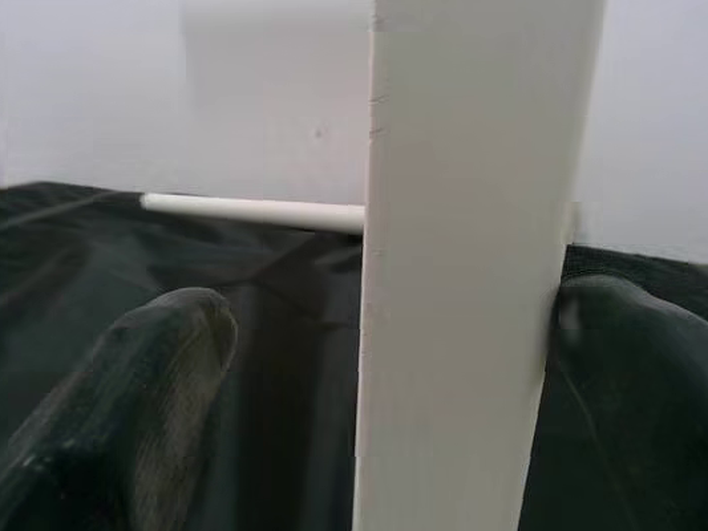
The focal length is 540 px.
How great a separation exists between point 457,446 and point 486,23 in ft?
0.236

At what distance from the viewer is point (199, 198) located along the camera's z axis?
66.5 cm

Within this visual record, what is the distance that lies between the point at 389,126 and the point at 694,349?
51mm

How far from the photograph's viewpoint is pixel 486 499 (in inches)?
4.07

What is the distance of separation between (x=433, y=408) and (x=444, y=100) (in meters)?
0.053

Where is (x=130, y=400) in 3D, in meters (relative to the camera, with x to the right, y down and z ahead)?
(-0.026, 0.016, 0.063)

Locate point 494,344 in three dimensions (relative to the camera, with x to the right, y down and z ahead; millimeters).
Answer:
(24, 14, 93)

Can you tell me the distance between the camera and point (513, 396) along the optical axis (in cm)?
9.6

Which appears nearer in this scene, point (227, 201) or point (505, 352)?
point (505, 352)

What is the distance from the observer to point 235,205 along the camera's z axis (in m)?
0.643

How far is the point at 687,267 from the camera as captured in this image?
0.556 metres

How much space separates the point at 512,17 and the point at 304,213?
540mm

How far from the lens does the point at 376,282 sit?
89 millimetres

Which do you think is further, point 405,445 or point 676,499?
point 405,445

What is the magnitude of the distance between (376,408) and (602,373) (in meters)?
0.038

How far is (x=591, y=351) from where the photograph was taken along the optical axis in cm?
8.6

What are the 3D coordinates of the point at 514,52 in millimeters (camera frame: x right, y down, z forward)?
(24, -32, 79)

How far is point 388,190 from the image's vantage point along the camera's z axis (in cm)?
8.4

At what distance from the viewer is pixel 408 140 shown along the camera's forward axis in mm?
82

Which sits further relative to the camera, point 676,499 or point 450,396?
point 450,396

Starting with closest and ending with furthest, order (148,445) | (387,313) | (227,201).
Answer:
(148,445), (387,313), (227,201)

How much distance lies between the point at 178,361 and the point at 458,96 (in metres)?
0.056

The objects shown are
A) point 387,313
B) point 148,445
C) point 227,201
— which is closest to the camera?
point 148,445
